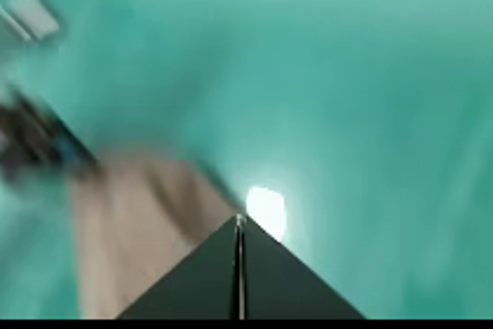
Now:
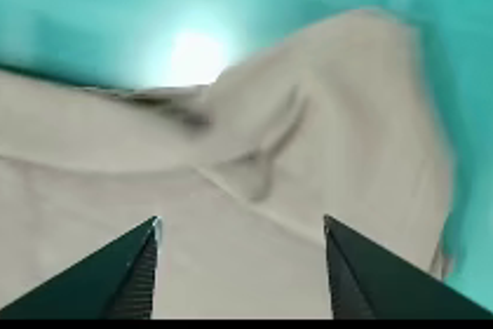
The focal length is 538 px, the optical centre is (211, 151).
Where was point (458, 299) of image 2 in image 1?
on the gripper
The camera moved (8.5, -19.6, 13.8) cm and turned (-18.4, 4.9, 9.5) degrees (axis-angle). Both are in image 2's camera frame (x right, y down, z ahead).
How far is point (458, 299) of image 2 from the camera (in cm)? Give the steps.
In image 1: it moves with the camera, so can't triangulate
Estimated depth: about 10.8 cm
